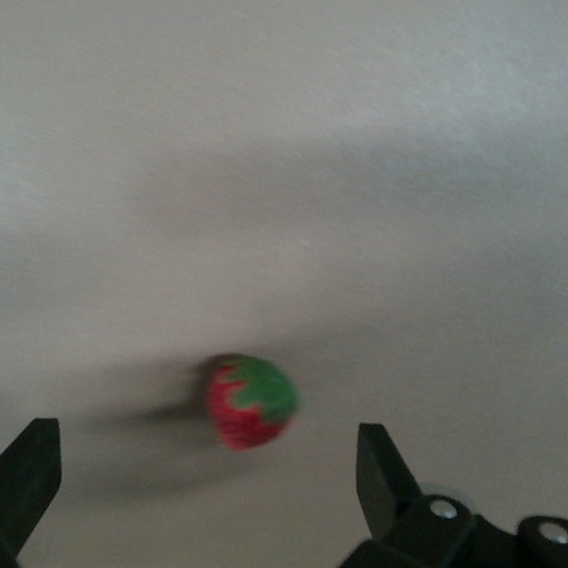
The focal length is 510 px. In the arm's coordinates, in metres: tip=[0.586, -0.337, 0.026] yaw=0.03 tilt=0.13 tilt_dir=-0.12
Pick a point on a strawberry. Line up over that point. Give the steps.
Strawberry: pixel (250, 401)
Where the gripper would land: (204, 414)
Error right in the picture: about 0.014 m
Error up in the picture: about 0.014 m
Picture right, in the arm's axes = (cos(yaw), sin(yaw)) = (cos(0.03), sin(0.03)) = (1.000, 0.030)
Picture up, in the arm's axes = (-sin(yaw), cos(yaw)) = (-0.030, 1.000)
Move = error right * picture right + error up * picture up = 0.014 * (1.000, 0.030) + 0.014 * (-0.030, 1.000) = (0.014, 0.014) m
New position = tip + move = (0.586, -0.337) + (0.014, 0.014) = (0.600, -0.323) m
Distance to move = sqrt(0.014^2 + 0.014^2) = 0.01980 m
Lined up before the move (within 0.02 m)? 0.01980 < 0.02, so yes
